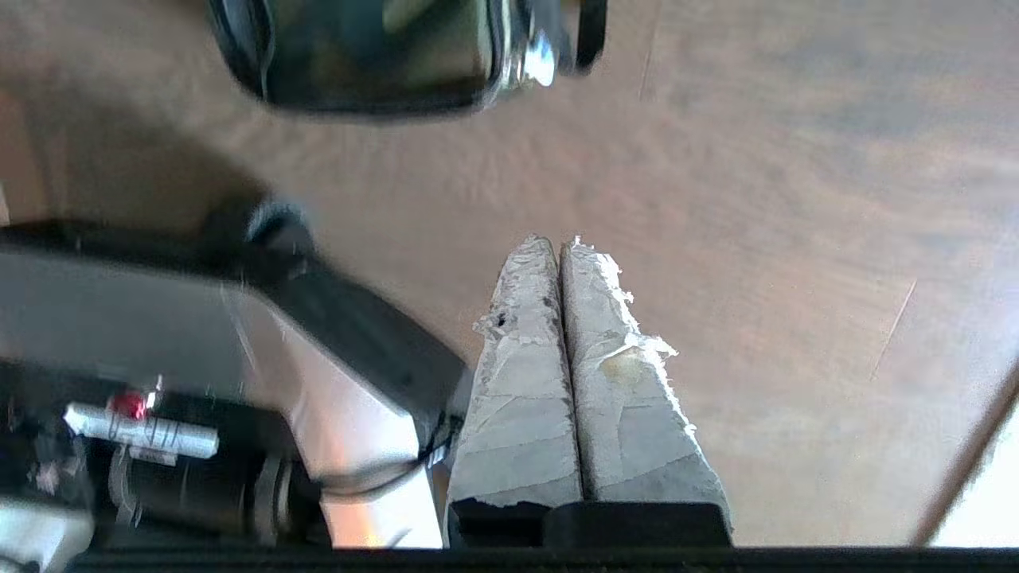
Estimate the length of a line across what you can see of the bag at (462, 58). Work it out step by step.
Actual span ≈ 32.0 cm
Opposite edges: (224, 58), (597, 58)
Span in the image = 597 − 224 = 373 px
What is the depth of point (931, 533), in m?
0.64
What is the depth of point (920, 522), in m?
0.64
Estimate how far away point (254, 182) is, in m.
0.59
